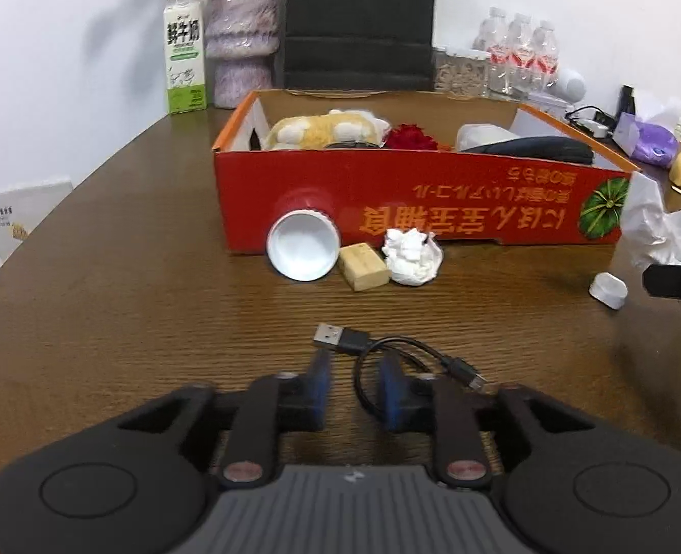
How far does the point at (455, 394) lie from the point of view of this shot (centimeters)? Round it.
around 9 cm

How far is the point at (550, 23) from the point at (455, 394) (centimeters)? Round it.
around 86 cm

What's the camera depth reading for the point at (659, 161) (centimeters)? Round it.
around 53 cm

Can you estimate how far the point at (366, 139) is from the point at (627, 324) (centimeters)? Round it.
around 26 cm

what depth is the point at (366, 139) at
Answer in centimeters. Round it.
around 32 cm

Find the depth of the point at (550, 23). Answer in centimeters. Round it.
around 59 cm

